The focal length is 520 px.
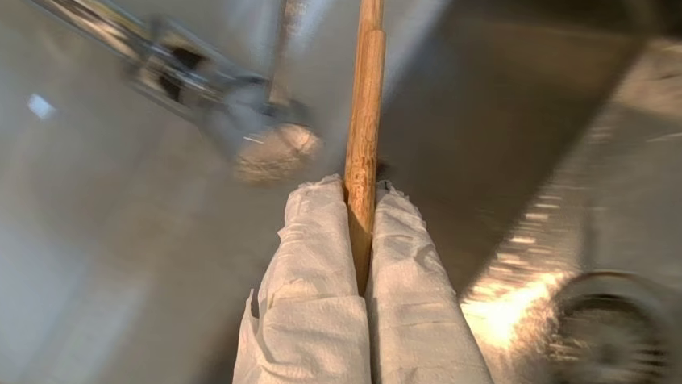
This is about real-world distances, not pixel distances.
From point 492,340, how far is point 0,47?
42.7 centimetres

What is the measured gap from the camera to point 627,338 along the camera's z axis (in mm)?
390

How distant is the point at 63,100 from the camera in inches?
12.64

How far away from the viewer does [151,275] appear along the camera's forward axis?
1.249 feet

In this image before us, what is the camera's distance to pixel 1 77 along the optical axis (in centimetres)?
29.7

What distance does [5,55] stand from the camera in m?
0.294

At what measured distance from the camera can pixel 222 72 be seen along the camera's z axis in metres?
0.302

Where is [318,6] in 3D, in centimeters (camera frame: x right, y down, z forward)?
(-1.7, -13.2, 38.0)

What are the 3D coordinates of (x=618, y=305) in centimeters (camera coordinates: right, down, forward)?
(21.0, 8.6, 40.3)

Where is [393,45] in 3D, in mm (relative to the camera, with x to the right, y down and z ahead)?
(33, -93, 342)

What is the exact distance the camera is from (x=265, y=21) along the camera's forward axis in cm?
38.1

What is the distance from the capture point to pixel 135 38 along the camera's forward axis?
28.1cm

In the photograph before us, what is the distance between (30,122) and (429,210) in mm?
287

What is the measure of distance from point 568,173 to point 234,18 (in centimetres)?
30.7

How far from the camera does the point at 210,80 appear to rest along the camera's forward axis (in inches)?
11.71
